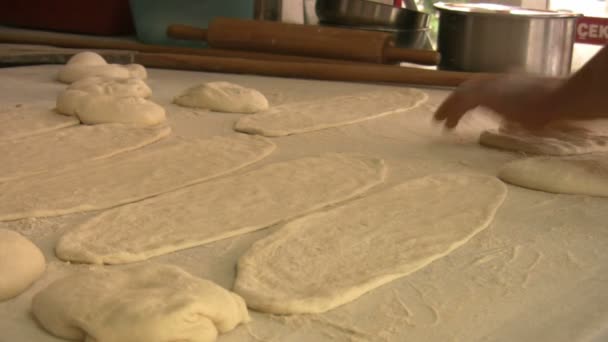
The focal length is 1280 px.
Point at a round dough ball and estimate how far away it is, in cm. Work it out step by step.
Pixel: (223, 98)
Edge pixels: (176, 97), (267, 101)
Size in pixels = √((267 - 176)² + (101 - 97)²) = 91 px
Real size ≈ 14.7 cm
Distance from the camera = focal length · real size / size in pixels = 1280 · 14.7 / 91 = 206.8 cm
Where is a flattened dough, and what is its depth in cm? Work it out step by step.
Pixel: (220, 208)
Edge pixels: (55, 250), (382, 166)
Size in pixels = √((382 - 55)² + (250 - 166)²) = 338 px
Real size ≈ 42.6 cm
Distance from the camera = focal length · real size / size in pixels = 1280 · 42.6 / 338 = 161.3 cm
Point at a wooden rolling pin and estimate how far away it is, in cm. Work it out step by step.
Pixel: (309, 68)
Edge pixels: (135, 59), (489, 74)
Size in pixels = √((489 - 135)² + (74 - 59)²) = 354 px
Real size ≈ 64.9 cm
Distance from the camera = focal length · real size / size in pixels = 1280 · 64.9 / 354 = 234.7 cm
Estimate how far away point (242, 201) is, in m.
1.638
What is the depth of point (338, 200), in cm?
165.9
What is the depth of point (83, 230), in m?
1.528
